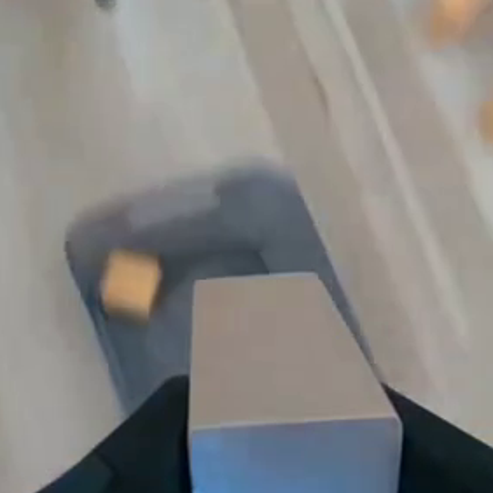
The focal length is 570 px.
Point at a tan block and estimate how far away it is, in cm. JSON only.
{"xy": [285, 420], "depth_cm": 7.9}
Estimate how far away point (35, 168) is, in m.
0.40
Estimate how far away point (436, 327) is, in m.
0.41
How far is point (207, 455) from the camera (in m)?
0.08
